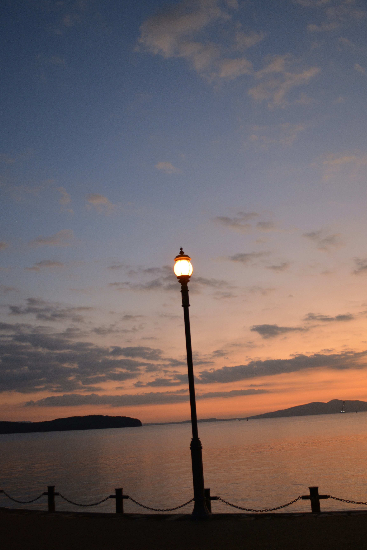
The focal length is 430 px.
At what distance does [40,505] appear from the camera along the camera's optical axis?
3438 cm

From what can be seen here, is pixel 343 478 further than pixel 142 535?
Yes

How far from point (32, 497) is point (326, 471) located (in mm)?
29089

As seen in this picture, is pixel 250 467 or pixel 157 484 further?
pixel 250 467

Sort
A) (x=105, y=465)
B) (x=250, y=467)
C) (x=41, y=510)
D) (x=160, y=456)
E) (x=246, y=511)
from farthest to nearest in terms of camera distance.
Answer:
1. (x=160, y=456)
2. (x=105, y=465)
3. (x=250, y=467)
4. (x=246, y=511)
5. (x=41, y=510)

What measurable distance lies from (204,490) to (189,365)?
3269 mm

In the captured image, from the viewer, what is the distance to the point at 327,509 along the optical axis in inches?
1067

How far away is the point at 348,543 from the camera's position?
7.82 meters

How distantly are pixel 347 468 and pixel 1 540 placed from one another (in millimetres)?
45664

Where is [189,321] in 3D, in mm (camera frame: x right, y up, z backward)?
(158, -1353, -12443)

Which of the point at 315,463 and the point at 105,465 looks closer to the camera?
the point at 315,463

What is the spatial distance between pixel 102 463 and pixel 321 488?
142ft

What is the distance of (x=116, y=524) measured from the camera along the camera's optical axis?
11.2 metres

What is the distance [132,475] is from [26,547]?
45.7 metres

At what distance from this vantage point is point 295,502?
102ft

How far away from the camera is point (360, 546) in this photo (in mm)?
7633

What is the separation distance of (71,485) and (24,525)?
36.5 meters

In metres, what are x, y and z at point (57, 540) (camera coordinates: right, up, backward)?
(-2.85, -6.04, -9.77)

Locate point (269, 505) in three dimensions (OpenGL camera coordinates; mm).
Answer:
(5866, -15742, -29456)

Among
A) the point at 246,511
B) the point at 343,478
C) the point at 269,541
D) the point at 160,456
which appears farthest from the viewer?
the point at 160,456

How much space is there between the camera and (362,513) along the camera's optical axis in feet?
33.3

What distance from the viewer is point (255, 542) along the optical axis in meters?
8.28

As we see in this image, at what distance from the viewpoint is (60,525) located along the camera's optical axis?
456 inches
